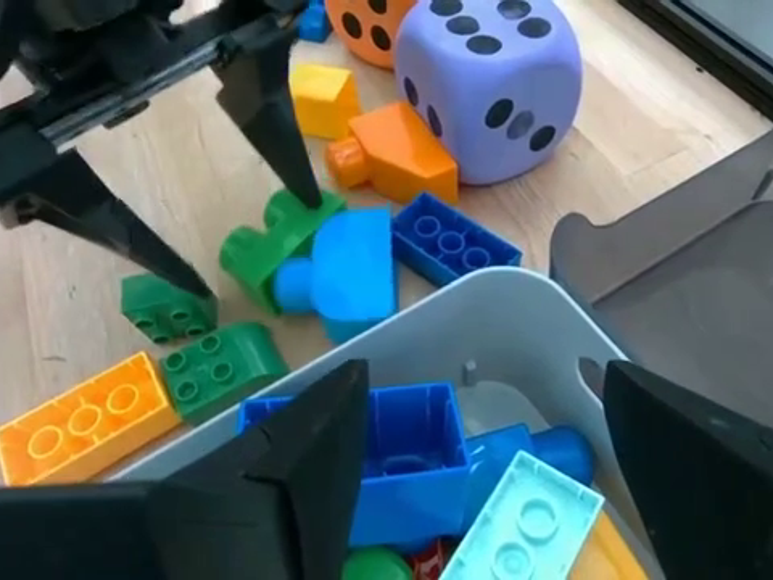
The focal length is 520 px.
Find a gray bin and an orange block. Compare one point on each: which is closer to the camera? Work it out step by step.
Gray bin: pixel (765, 287), depth ≈ 26.0 cm
Orange block: pixel (95, 424), depth ≈ 21.1 cm
Comparison: 21.1 < 26.0
Closer to the camera: orange block
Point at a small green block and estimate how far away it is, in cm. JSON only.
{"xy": [171, 314], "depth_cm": 23.3}
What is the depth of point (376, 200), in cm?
29.8
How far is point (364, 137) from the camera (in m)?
0.284
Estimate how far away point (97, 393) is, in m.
0.221
